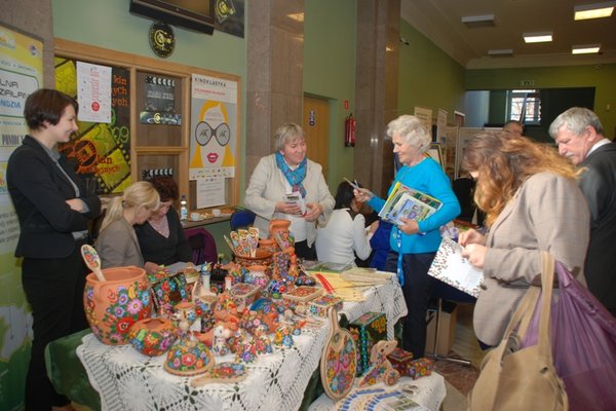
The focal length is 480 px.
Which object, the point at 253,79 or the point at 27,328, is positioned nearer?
the point at 27,328

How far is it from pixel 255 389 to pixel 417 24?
311 inches

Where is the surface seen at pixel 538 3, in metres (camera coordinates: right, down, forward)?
(3.54, -3.10, 7.34)

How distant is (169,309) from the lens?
182cm

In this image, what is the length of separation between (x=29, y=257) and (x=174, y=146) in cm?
185

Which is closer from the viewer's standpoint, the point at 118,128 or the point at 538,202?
the point at 538,202

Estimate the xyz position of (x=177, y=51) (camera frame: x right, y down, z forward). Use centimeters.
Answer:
(-99, -116, 362)

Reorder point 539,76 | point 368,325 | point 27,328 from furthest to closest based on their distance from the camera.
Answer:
1. point 539,76
2. point 27,328
3. point 368,325

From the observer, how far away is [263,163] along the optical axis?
3.20m

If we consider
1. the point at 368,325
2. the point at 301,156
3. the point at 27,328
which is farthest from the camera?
the point at 301,156

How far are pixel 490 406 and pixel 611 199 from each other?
1543 mm

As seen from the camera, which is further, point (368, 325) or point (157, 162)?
point (157, 162)

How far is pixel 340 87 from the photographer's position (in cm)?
613

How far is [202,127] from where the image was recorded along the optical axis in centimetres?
396

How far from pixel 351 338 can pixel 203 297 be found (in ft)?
2.03

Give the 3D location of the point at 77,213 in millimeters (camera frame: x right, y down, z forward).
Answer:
(-1022, 34, 2117)

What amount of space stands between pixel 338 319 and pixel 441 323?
1850 millimetres

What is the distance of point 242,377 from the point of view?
1.44 meters

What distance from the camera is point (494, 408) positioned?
1530 mm

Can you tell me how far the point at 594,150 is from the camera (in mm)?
2670

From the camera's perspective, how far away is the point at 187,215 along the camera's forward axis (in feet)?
12.7

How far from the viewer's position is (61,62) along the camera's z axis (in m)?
2.88

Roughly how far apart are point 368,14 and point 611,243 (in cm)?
476
